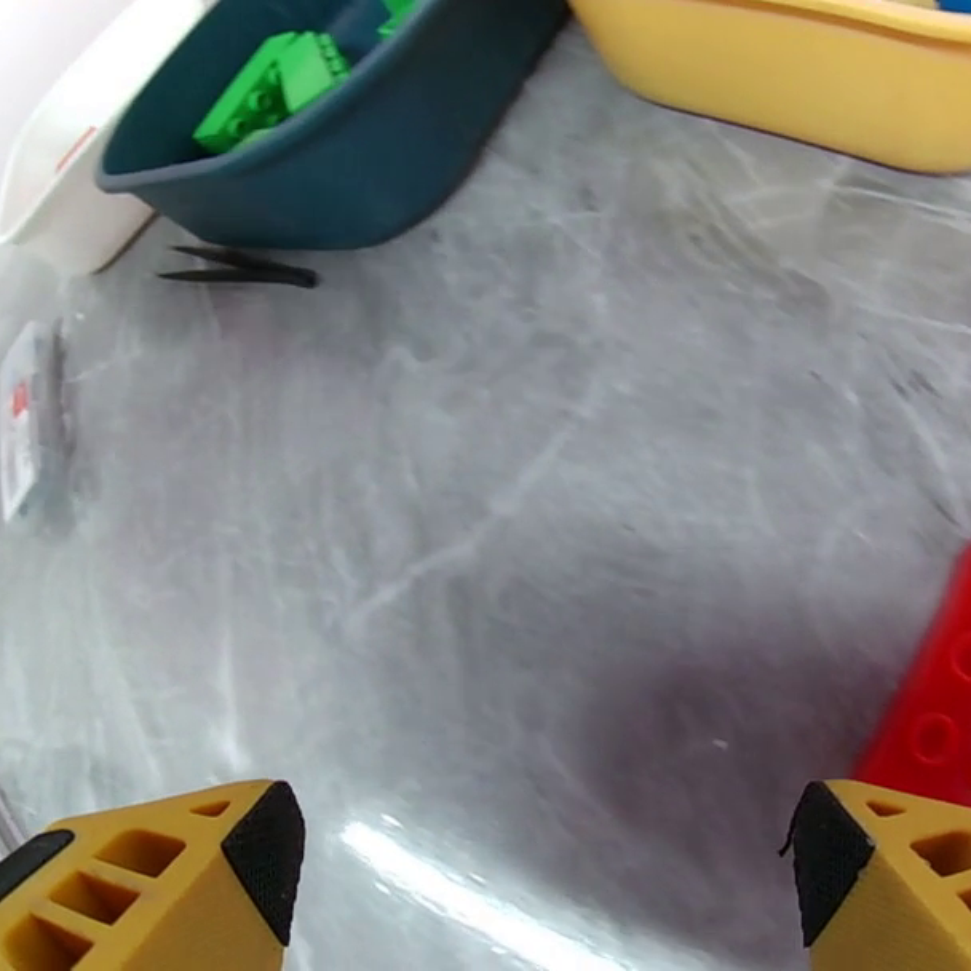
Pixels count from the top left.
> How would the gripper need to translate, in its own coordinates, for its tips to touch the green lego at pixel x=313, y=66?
88 mm to the left; 134 mm up; 200 mm forward
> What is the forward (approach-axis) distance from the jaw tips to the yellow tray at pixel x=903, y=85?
88 mm
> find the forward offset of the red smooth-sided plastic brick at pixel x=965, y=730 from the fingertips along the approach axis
8 mm
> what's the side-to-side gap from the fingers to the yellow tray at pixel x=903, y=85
82 mm to the right
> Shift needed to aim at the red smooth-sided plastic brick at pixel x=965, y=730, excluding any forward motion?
74 mm to the right; 3 mm up
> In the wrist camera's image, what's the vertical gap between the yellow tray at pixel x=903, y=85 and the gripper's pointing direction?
115 mm up
